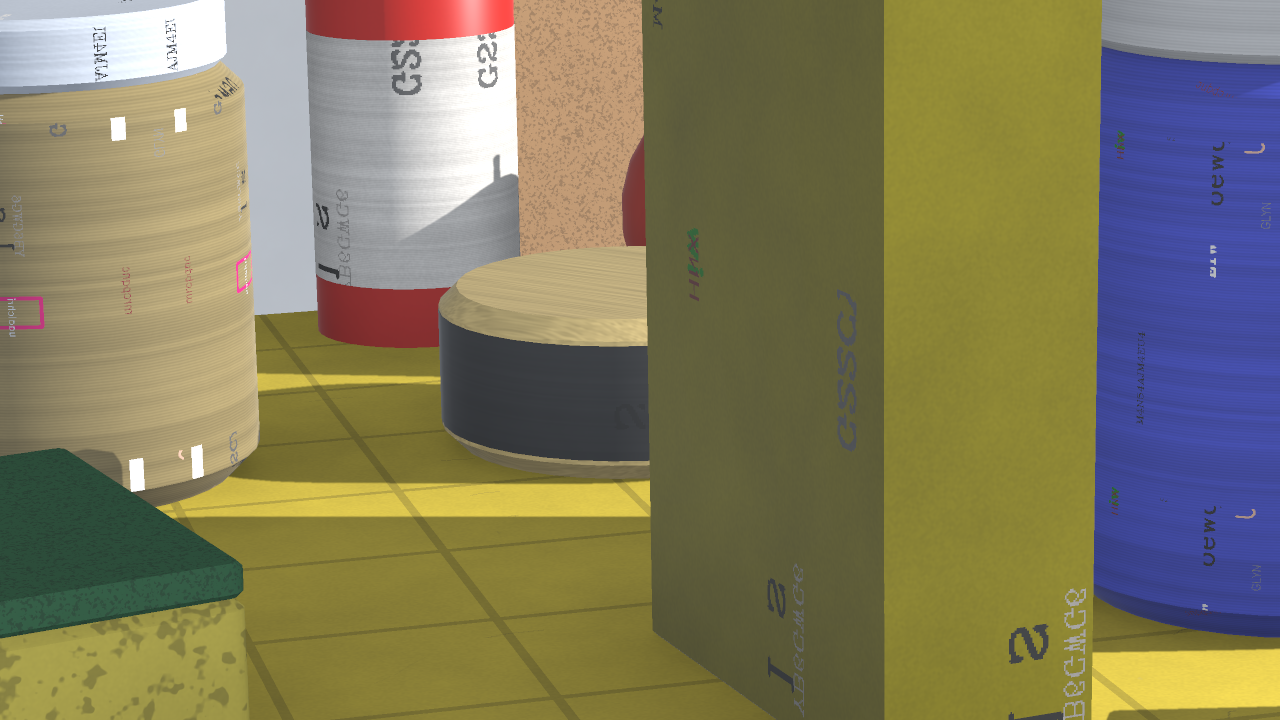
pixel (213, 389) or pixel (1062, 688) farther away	pixel (213, 389)
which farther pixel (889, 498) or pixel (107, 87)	pixel (107, 87)
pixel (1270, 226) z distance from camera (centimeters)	58.5
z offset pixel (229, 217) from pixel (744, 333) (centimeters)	14.1
